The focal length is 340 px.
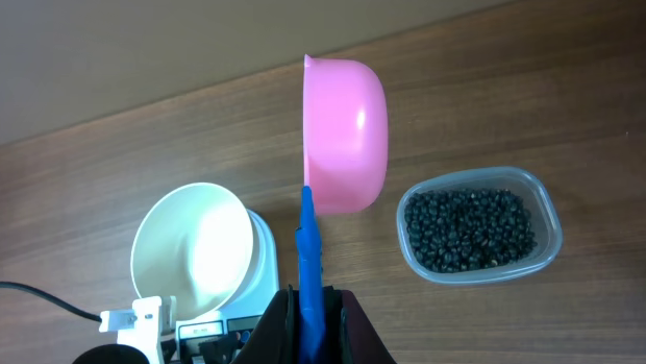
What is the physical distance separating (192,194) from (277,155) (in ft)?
0.498

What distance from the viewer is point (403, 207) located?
0.392 m

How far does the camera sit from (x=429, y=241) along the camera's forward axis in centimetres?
37.4

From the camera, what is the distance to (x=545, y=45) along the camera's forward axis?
500mm

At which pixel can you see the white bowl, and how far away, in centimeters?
(190,257), 47.3 centimeters

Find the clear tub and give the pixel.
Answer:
(550, 220)

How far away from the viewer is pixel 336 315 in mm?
81

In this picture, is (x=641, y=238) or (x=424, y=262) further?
(x=641, y=238)

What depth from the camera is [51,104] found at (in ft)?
2.044

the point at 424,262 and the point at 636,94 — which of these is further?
the point at 636,94

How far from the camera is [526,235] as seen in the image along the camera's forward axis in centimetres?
38.5

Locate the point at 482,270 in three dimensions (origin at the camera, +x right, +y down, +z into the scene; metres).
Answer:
(0.168, 0.093, 0.356)

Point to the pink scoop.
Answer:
(345, 131)

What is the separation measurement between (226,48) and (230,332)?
0.436 metres

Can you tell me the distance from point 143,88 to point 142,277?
1.216ft

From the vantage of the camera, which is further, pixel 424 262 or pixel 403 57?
pixel 403 57

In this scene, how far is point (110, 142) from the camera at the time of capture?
641 mm

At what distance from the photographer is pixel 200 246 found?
0.476m

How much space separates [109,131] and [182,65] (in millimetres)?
218

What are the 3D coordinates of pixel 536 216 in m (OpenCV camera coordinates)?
(0.235, 0.038, 0.374)
